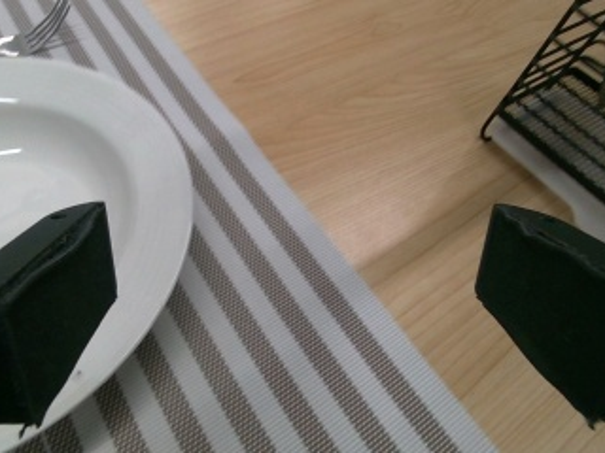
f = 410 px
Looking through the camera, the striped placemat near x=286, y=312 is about 20.6 cm away.
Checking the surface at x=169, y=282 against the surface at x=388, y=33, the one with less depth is the surface at x=169, y=282.
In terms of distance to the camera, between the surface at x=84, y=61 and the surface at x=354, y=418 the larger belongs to the surface at x=84, y=61.
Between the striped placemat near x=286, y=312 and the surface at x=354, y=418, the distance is 5.7 cm.
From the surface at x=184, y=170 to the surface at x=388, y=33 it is 23.0 cm.
